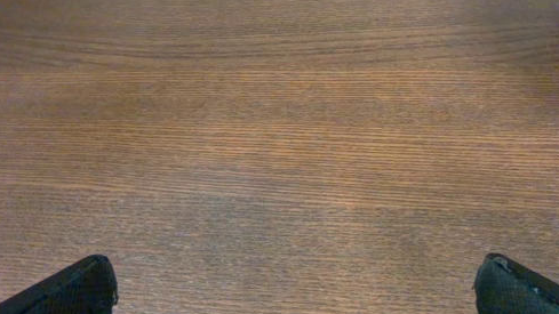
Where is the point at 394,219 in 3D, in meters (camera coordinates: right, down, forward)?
(0.061, 0.033, 0.194)

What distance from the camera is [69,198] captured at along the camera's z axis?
0.241m

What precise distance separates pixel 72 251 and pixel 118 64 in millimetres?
144

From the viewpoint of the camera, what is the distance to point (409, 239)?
188 mm

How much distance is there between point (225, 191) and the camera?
0.727 feet

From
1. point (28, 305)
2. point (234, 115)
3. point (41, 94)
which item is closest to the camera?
point (28, 305)

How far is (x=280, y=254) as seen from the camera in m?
0.198

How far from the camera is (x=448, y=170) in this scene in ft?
0.658

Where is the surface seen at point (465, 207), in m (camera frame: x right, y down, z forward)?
(0.098, 0.026, 0.190)

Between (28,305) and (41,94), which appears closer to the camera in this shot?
(28,305)

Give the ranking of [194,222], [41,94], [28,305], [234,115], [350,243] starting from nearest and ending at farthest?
[28,305]
[350,243]
[194,222]
[234,115]
[41,94]

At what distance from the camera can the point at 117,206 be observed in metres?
0.231

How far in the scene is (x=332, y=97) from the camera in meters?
0.239

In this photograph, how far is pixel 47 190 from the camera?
0.247m

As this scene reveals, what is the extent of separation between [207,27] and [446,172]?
0.678 ft

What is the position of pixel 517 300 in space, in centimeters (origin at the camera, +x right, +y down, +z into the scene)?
(5.1, 3.1, 7.7)

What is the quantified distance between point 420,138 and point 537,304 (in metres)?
0.151

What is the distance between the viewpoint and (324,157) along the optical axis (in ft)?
0.721

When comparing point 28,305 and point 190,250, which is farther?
point 190,250

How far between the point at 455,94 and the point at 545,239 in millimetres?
95

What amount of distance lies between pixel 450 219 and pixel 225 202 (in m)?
0.123

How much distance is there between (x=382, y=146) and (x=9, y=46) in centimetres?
32.6

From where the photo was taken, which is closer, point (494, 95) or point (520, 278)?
point (520, 278)
